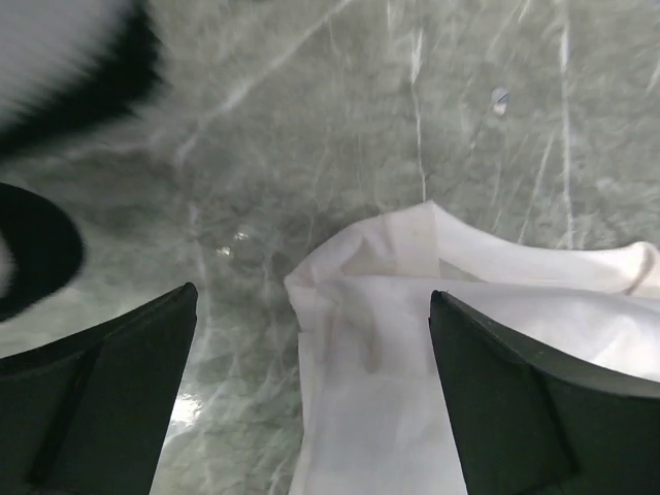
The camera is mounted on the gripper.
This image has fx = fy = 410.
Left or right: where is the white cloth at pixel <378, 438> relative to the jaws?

right

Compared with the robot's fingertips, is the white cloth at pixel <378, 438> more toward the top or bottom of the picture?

bottom

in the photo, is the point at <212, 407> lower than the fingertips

yes

